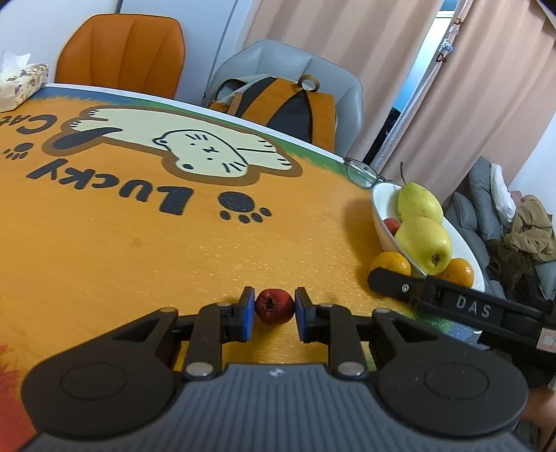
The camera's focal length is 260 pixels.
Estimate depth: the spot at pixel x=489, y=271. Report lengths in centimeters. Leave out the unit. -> 124.7
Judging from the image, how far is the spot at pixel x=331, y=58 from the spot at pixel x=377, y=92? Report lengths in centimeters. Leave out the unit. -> 33.8
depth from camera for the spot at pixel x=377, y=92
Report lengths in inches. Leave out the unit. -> 50.5
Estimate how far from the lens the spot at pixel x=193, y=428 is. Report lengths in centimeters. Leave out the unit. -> 3.9
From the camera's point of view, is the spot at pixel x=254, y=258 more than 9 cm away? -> Yes.
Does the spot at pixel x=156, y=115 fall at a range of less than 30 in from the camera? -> Yes.
